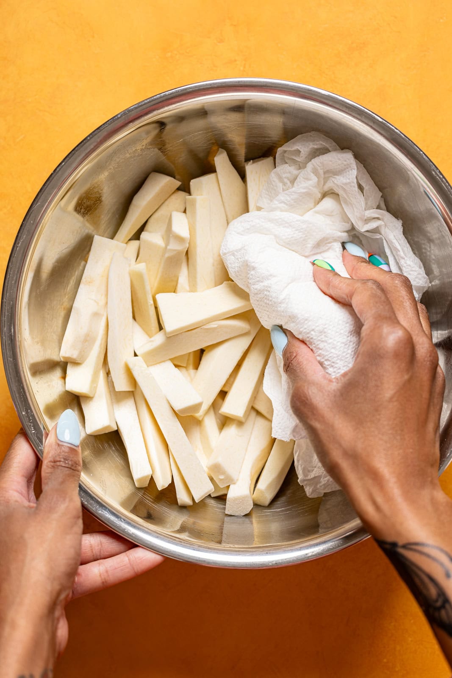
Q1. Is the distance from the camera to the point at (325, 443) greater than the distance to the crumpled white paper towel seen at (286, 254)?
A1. No

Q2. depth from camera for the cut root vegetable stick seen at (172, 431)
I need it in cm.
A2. 45.3

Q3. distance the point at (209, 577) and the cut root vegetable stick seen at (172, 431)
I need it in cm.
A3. 11.8

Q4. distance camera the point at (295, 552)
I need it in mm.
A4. 406

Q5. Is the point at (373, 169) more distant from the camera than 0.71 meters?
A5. No

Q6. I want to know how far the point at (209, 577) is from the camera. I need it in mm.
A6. 492

